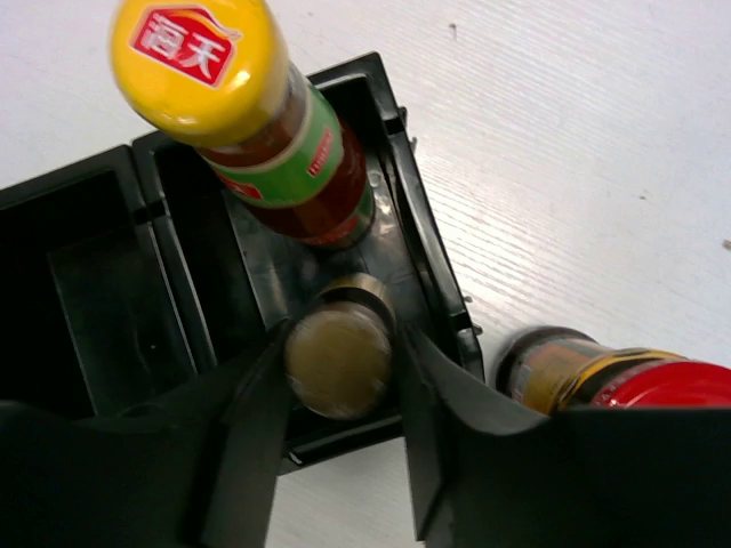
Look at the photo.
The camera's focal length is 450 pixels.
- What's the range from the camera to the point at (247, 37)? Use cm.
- 8.1 cm
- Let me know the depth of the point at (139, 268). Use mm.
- 280 mm
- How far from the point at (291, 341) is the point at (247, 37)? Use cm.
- 7.3 cm
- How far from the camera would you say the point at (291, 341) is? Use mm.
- 121 mm
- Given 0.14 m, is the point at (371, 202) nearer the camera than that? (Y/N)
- N
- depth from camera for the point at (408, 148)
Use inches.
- 7.6 in
